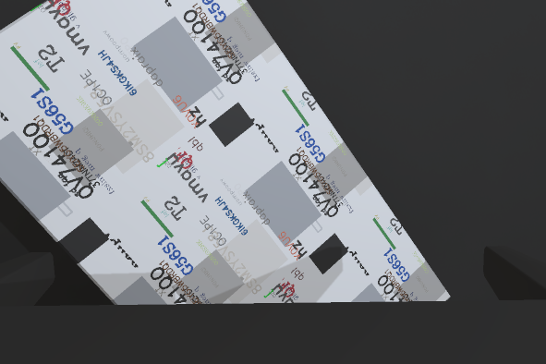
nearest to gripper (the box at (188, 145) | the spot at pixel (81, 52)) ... The box at (188, 145).
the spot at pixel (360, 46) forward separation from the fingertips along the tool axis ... 3.6 inches.
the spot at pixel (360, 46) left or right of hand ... Right.
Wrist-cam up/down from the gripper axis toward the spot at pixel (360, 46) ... Up.
